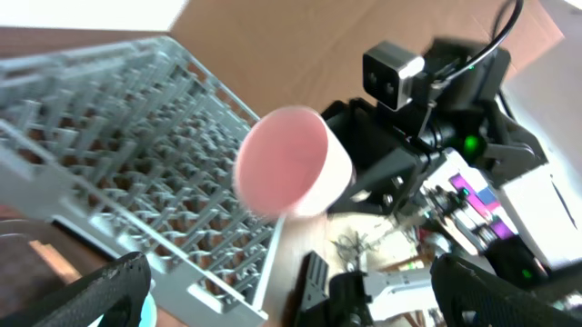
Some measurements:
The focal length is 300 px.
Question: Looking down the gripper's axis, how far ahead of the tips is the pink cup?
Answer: That'd be 10.6 centimeters.

